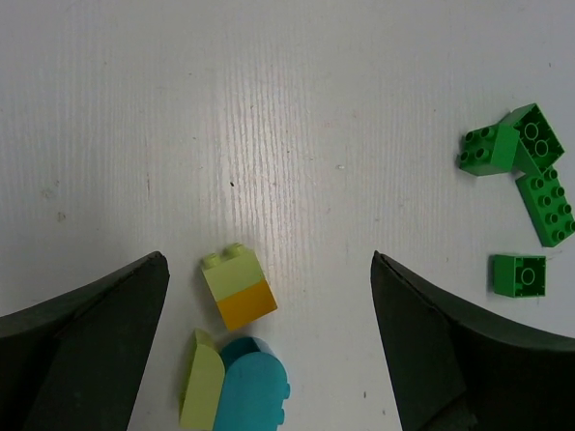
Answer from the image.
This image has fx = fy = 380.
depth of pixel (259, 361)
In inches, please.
9 in, roughly.

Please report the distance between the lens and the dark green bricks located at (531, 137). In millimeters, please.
Depth: 294 mm.

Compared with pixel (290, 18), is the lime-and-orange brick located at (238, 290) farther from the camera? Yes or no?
No.

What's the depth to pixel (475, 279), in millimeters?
That's 301 mm.

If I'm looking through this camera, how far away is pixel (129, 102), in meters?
0.23 m or so.

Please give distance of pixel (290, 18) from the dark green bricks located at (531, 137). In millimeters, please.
About 205 mm, straight-line.

